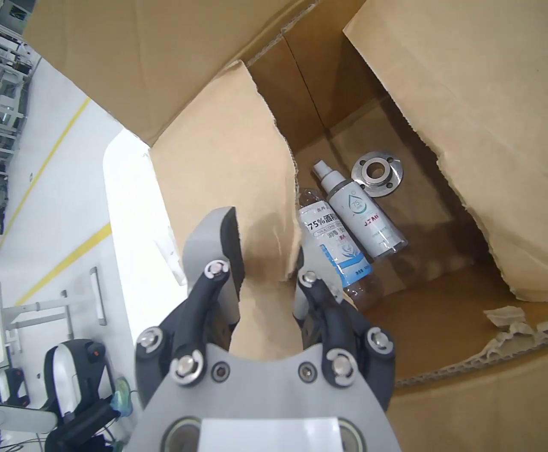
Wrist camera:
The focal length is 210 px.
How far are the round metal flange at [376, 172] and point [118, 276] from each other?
1834 mm
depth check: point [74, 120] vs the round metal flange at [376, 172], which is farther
Point [74, 120]
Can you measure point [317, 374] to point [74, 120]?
3085 mm
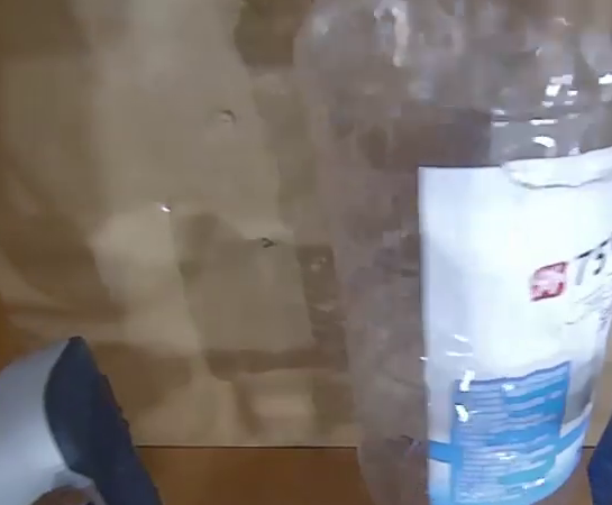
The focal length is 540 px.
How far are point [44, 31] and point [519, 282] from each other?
116 mm
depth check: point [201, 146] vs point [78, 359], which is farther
Point [201, 146]
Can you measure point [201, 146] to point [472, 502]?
112 mm
